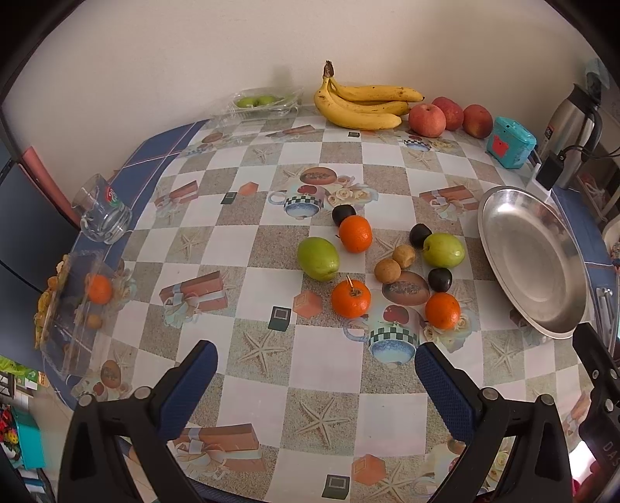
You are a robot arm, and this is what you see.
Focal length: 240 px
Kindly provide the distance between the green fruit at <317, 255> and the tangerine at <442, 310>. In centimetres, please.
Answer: 13.0 centimetres
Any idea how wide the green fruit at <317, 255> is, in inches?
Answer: 1.6 inches
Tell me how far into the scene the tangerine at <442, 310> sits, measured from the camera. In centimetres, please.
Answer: 19.6 centimetres
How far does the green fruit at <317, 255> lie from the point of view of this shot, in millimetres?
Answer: 227 millimetres
